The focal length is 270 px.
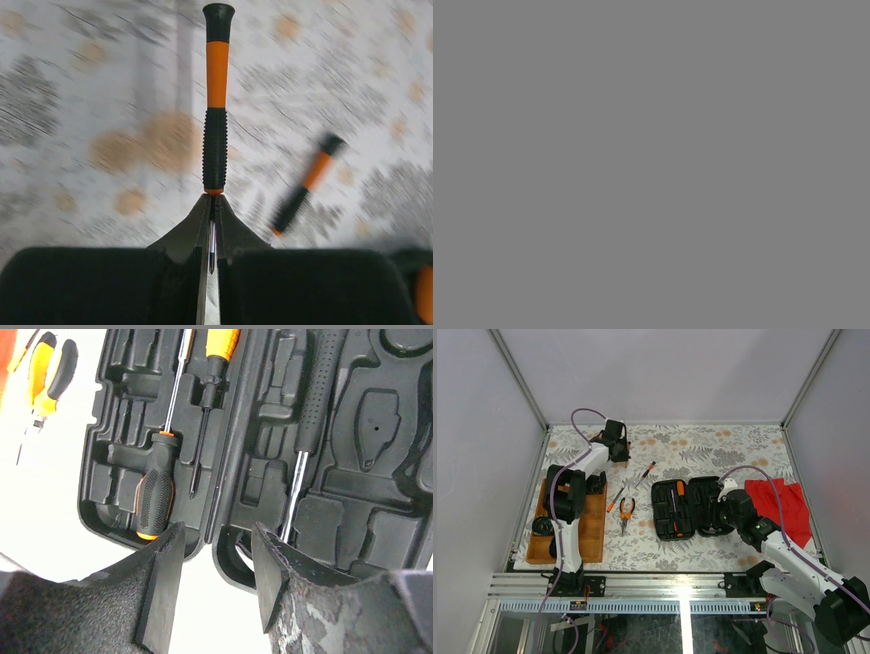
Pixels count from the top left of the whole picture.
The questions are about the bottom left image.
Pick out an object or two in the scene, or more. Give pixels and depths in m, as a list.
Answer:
- hammer [307, 417]: 0.200 m
- seated screwdriver [157, 492]: 0.230 m

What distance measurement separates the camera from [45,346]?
1.023ft

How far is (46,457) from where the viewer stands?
32.5cm

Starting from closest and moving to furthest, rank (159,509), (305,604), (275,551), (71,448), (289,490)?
1. (305,604)
2. (275,551)
3. (289,490)
4. (159,509)
5. (71,448)

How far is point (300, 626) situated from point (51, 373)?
39.1 cm

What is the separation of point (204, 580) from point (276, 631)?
0.178 meters

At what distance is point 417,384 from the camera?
0.609 ft

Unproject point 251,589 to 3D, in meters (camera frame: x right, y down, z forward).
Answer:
(0.025, 0.074, 0.204)

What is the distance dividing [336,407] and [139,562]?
0.184m

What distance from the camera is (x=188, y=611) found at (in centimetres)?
25.9

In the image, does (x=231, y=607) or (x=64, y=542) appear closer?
(x=231, y=607)

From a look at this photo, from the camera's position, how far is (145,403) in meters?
0.249

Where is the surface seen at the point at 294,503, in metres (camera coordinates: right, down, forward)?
(0.058, 0.007, 0.202)

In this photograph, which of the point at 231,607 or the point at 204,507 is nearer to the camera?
the point at 204,507

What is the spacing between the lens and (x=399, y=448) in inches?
7.24

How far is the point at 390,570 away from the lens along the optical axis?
17.8 cm

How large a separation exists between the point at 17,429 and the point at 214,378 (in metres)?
0.288

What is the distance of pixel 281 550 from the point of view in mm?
99
